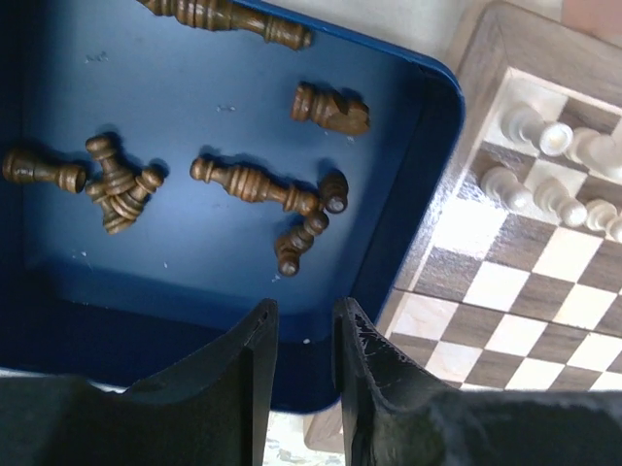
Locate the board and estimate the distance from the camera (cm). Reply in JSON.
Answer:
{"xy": [536, 291], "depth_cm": 23.2}

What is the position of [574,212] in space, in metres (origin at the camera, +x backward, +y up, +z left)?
(-0.180, 0.009, -0.118)

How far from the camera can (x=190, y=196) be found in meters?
0.224

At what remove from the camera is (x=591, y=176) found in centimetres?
20.2

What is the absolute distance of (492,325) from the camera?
24.2 cm

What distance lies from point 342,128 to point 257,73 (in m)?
0.047

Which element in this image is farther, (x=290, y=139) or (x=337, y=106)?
(x=290, y=139)

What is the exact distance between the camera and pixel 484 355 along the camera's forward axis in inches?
9.95

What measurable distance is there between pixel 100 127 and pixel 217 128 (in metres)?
0.055

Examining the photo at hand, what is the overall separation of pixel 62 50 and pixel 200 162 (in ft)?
0.247

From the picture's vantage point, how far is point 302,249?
22.3 cm

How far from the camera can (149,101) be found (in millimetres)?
201

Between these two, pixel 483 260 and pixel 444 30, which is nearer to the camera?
pixel 444 30

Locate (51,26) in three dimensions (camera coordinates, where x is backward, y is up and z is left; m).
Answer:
(-0.185, 0.089, 0.111)

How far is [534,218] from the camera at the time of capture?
0.211 metres

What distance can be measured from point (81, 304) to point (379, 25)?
223mm

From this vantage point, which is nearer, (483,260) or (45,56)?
(45,56)

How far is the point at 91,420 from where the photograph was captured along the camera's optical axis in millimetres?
38
